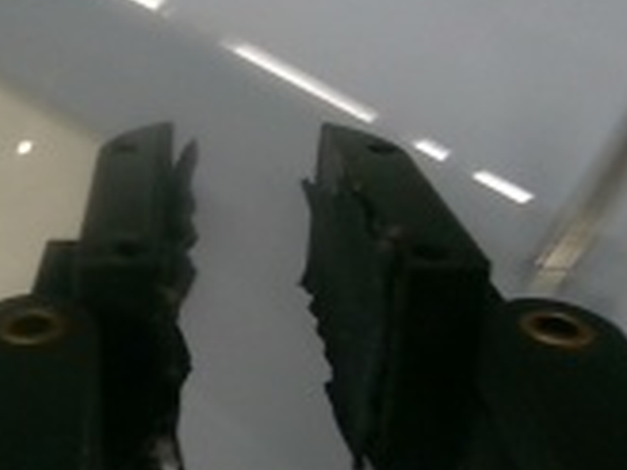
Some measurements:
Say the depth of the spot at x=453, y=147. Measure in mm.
205 mm.

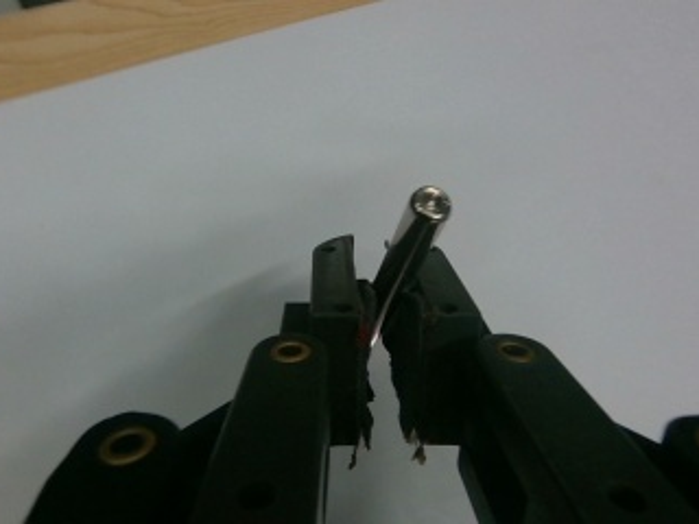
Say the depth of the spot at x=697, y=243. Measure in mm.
169 mm.

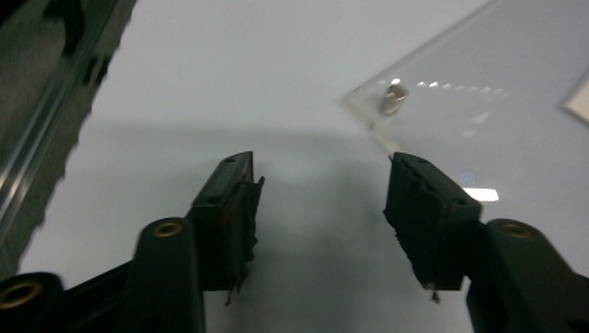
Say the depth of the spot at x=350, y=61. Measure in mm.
156 mm.

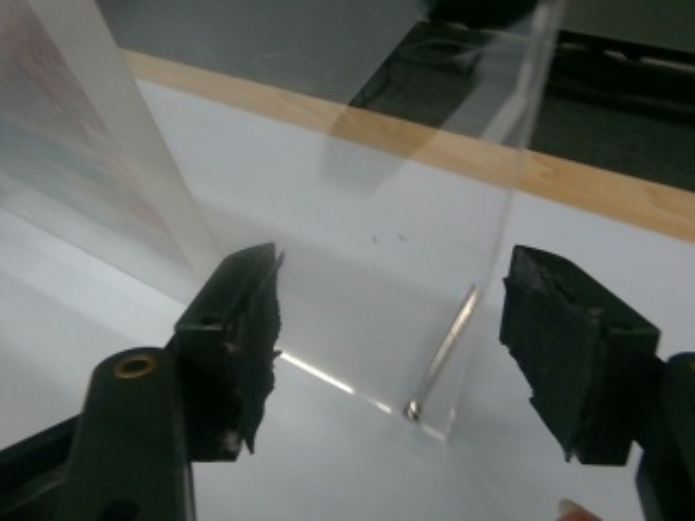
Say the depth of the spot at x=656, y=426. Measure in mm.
67 mm.

